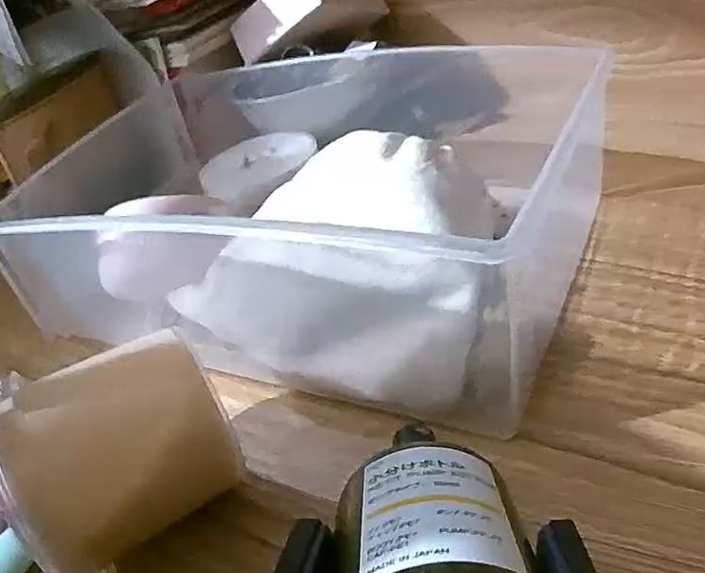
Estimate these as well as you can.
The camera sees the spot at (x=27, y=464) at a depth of 131 millimetres.
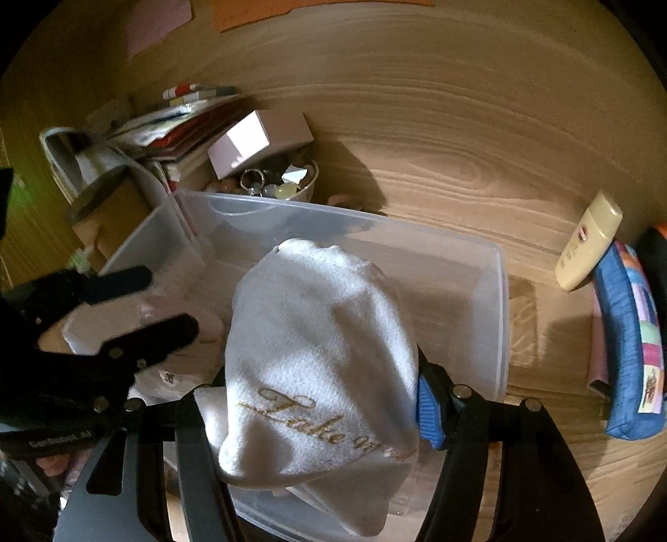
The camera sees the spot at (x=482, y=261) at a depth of 131 millimetres.
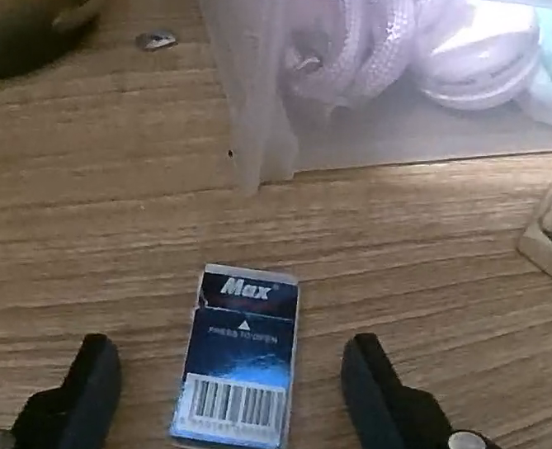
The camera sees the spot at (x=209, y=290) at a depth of 132 millimetres.
